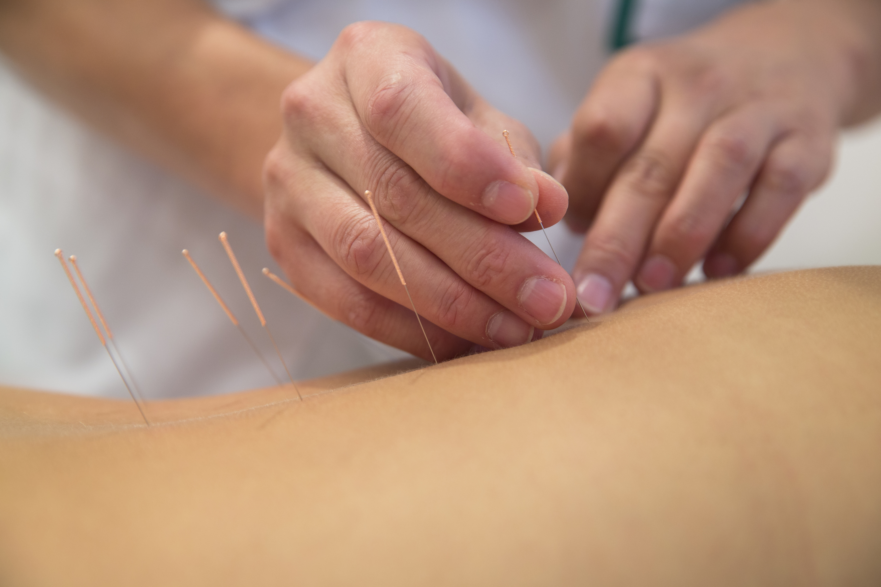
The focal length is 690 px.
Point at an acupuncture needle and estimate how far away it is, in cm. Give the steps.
Position in the image: (540, 222)
Endpoints: (503, 130), (586, 319)
Size in the image = √((586 − 503)² + (319 − 130)²) = 206 px
Physical size ≈ 5.2 cm
Distance from the camera = focal length × physical size ÷ size in the image = 690 × 5.2 ÷ 206 = 17.4 cm
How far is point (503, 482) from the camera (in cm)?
11.8
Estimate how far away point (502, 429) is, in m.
0.128
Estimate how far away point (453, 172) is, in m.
0.162
